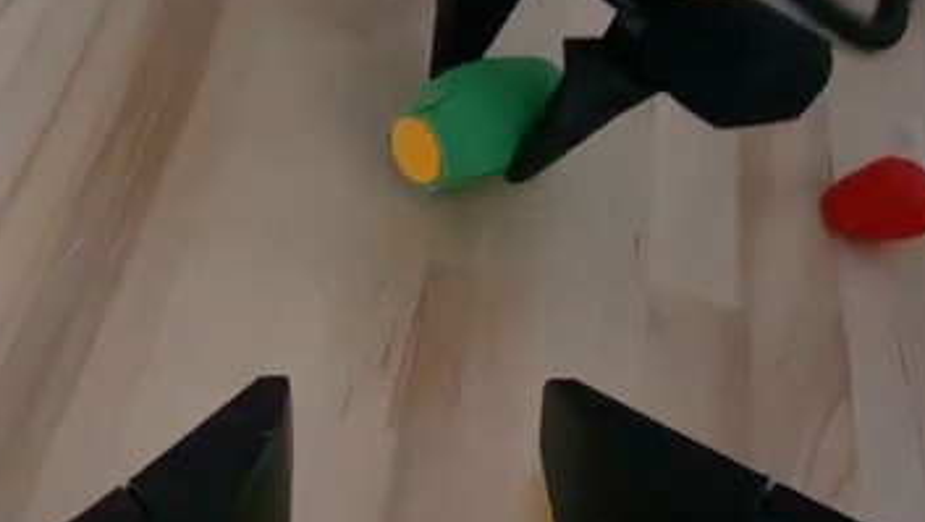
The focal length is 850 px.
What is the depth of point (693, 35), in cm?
25.1
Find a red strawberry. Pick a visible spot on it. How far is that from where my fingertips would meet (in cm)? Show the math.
Where the fingertips would meet: pixel (420, 427), depth ≈ 11.0 cm
Red strawberry: pixel (892, 203), depth ≈ 37.2 cm
Forward = object depth - fingertip depth = 37.2 - 11.0 = 26.2 cm
Right of the fingertips ≈ 23.4 cm
Down from the fingertips ≈ -5.3 cm
Total distance = √(forward² + right² + down²) = √(26.2² + 23.4² + (-5.3)²) = 35.5 cm
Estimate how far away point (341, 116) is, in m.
0.369
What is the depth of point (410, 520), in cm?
29.4
